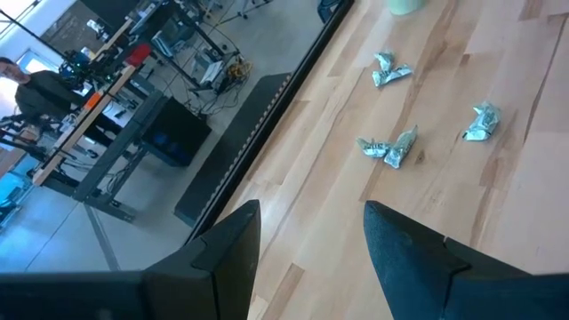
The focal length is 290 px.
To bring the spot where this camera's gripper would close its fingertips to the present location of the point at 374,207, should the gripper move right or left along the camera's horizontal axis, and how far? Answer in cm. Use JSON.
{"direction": "right", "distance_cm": 2.0}

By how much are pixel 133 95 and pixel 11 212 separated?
257.3cm

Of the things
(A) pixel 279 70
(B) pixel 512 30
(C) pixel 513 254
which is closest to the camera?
(C) pixel 513 254

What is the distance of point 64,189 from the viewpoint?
262.2 centimetres

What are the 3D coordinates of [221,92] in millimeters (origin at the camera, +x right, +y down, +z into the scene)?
(-732, -792, 3225)

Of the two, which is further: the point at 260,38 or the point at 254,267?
the point at 260,38

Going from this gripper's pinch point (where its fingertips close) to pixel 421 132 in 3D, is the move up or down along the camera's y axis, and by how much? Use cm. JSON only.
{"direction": "up", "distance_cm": 5.4}

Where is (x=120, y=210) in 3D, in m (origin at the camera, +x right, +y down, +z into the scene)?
(-1.718, 0.490, 2.948)

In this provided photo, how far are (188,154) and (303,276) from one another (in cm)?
256.1

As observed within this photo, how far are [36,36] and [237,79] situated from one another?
2.31 meters

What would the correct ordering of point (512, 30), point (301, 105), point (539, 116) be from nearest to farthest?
point (539, 116) < point (512, 30) < point (301, 105)

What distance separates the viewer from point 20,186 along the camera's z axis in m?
3.76

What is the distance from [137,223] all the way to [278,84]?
72.52 inches

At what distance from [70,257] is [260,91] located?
287.8 centimetres

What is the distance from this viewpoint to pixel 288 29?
9.945ft

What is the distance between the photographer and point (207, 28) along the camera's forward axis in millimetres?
3672

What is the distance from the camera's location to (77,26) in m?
3.24

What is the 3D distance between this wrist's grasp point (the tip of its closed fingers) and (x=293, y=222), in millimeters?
268

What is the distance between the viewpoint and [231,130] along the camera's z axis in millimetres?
2511

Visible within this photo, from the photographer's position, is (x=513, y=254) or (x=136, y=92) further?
(x=136, y=92)

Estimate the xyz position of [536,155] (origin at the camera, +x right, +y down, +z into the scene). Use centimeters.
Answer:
(21.4, -0.6, 24.4)

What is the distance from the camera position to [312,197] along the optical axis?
14.75 inches

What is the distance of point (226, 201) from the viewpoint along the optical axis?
1.588 ft

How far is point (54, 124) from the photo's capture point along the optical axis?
2.52 metres

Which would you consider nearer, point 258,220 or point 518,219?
point 258,220

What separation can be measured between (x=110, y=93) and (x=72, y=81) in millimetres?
653

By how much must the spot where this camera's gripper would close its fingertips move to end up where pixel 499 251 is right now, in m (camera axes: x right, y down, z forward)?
(0.156, 0.050, 0.114)
